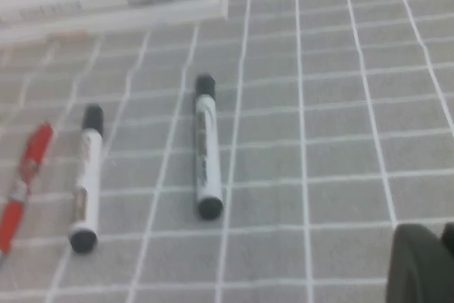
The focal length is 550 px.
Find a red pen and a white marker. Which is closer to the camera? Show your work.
Red pen: pixel (36, 146), depth ~ 40.9 cm
White marker: pixel (85, 223), depth ~ 32.5 cm
Compare the depths: 32.5 < 40.9
Closer to the camera: white marker
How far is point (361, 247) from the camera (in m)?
0.293
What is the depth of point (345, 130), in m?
0.370
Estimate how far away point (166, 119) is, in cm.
41.7
